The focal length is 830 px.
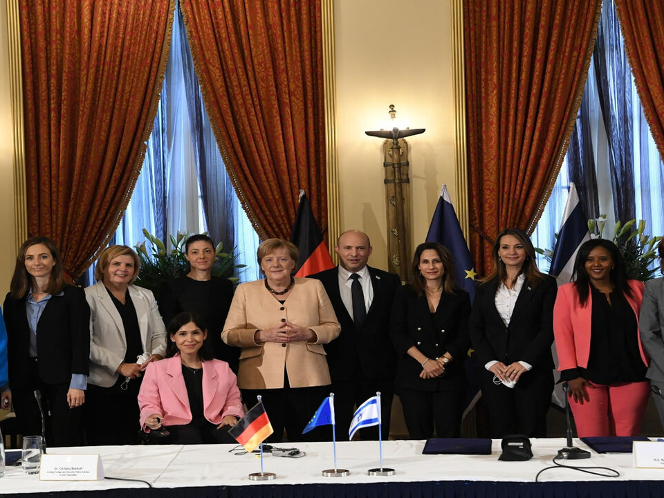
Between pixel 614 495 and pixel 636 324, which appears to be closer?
pixel 614 495

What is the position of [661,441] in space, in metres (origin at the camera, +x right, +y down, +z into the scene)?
(1.15, 0.67, 2.93)

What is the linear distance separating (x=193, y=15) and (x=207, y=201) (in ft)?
4.76

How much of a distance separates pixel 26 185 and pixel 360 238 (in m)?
2.82

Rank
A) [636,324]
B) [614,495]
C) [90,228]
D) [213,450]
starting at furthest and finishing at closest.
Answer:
[90,228] > [636,324] > [213,450] > [614,495]

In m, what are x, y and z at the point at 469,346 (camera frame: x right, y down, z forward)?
(0.78, 0.56, 4.75)

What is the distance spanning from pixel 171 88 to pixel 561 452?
459cm

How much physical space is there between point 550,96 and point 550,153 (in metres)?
0.45

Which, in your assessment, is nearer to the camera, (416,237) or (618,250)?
(618,250)

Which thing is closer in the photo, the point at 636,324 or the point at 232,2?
the point at 636,324

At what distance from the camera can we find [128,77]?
6.34m

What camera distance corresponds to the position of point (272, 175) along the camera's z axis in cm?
635

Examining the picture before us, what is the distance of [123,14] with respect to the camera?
20.9 ft

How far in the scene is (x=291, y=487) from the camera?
107 inches

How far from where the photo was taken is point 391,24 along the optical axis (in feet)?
21.2

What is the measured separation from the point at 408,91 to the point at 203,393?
131 inches

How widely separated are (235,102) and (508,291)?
2.81 meters

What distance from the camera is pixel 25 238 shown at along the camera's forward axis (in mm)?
6247

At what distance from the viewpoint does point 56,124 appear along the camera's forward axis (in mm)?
6261

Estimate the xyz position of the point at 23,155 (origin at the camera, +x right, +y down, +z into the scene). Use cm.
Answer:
(-234, -71, 623)

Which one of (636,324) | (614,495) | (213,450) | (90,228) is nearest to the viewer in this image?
(614,495)

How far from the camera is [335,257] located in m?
6.38

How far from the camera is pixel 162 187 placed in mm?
6540
